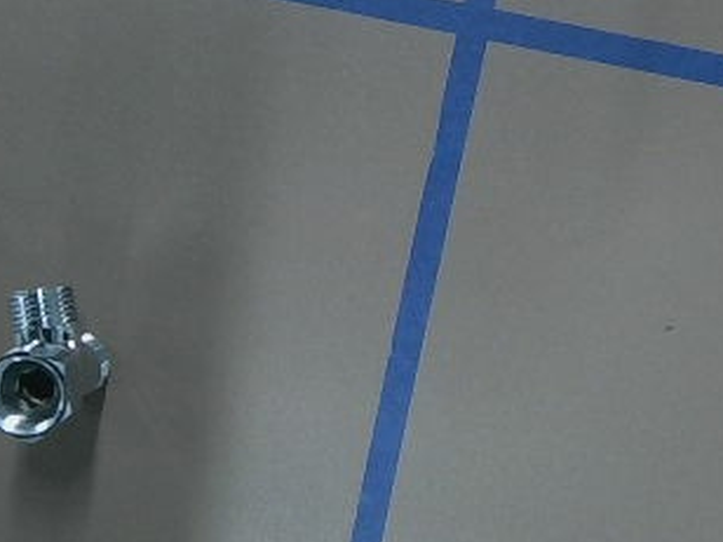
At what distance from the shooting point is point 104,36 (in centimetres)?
34.5

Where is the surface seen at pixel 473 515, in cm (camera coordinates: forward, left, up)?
(35.7, -3.6, -8.0)

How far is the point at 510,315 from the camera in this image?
35.2 centimetres

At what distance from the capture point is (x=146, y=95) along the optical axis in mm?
346

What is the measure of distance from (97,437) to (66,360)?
0.055 m

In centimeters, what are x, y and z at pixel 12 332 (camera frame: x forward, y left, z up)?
(35.2, 11.3, -2.0)

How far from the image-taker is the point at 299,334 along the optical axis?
0.352 m

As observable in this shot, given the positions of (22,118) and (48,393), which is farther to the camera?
(22,118)

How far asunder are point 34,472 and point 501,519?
154 millimetres

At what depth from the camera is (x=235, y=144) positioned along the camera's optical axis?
1.141ft

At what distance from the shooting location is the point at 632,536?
0.358 metres

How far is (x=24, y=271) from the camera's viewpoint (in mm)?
350

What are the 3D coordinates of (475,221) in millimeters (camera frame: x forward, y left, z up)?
(350, -37, 16)

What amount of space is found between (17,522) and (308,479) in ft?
0.318

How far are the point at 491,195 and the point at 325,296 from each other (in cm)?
6.3

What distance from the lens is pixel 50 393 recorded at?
1.014ft

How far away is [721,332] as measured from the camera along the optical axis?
353 millimetres

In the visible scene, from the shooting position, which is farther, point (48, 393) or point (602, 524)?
point (602, 524)

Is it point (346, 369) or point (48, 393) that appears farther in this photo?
point (346, 369)

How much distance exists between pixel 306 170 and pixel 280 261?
0.031 meters
